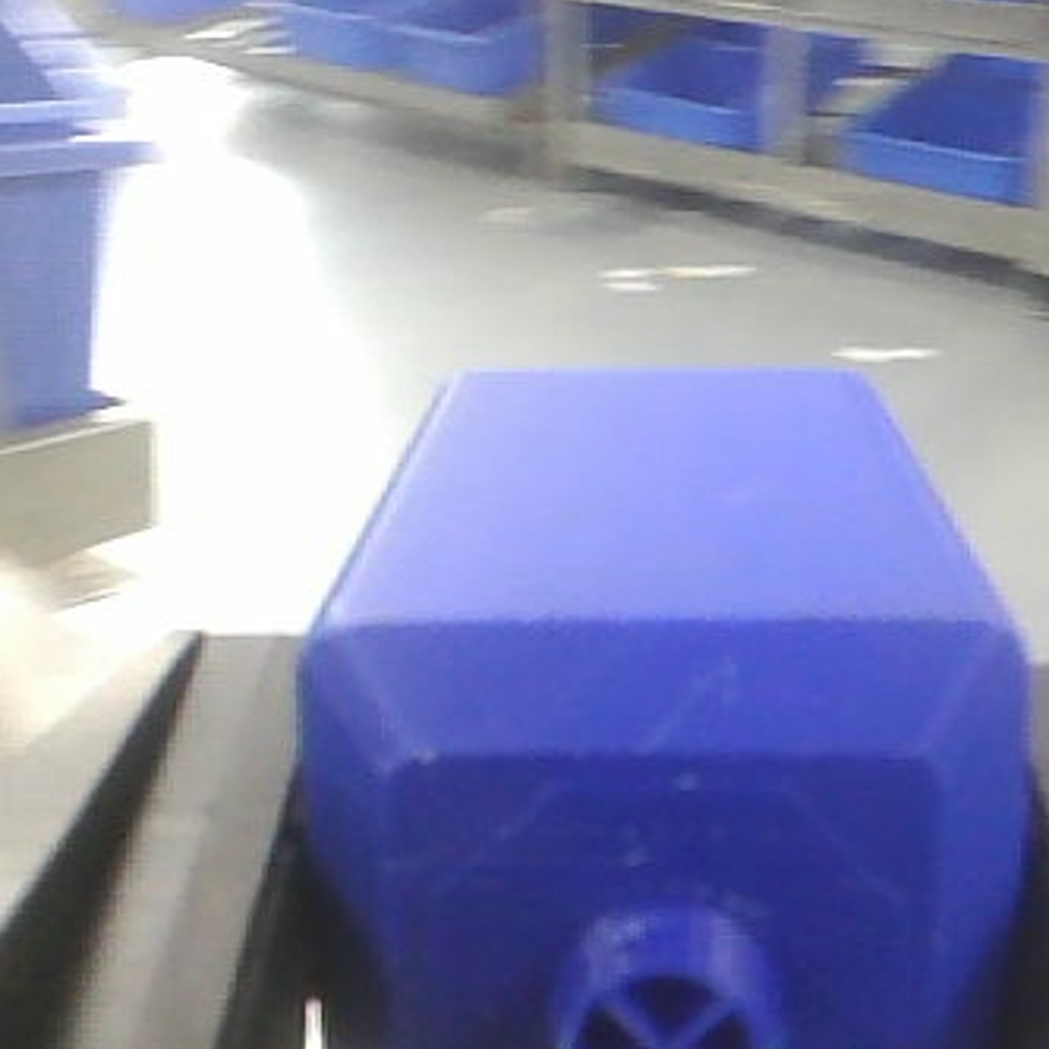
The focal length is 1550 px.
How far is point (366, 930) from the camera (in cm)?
9.1
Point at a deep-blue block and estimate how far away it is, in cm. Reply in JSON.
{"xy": [666, 678], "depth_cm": 8.7}
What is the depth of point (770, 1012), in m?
0.086
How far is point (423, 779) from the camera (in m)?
0.085
